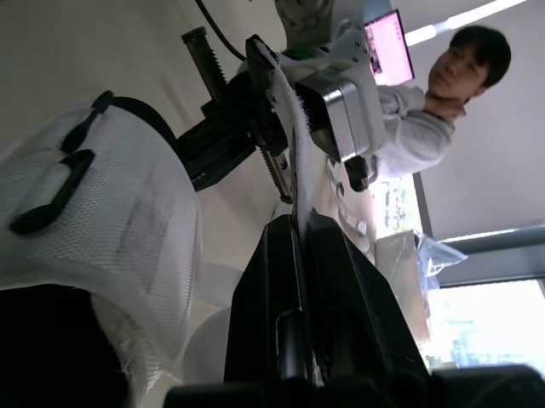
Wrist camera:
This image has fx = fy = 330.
measured depth of pixel (427, 263) ... 697 millimetres
measured depth of pixel (212, 166) ... 189 millimetres
measured depth of pixel (352, 211) ... 650 millimetres
